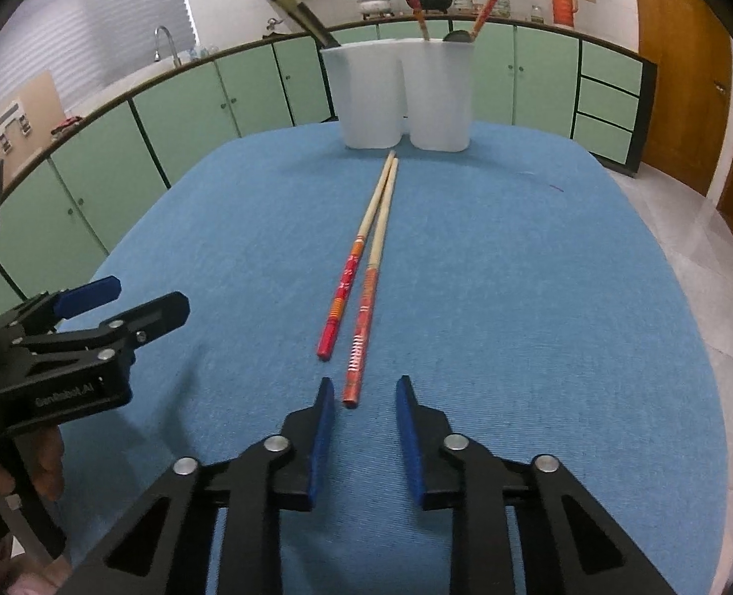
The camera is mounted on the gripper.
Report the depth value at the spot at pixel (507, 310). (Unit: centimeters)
Estimated at 14.8cm.
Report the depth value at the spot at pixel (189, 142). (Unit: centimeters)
Estimated at 115.6cm.
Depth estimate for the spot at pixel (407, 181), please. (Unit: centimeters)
About 24.6cm.
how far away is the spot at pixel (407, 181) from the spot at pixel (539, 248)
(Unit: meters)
That's roughly 0.125m.
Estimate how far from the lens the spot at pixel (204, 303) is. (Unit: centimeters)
The depth is 18.2cm.
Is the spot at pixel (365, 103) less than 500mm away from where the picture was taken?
yep
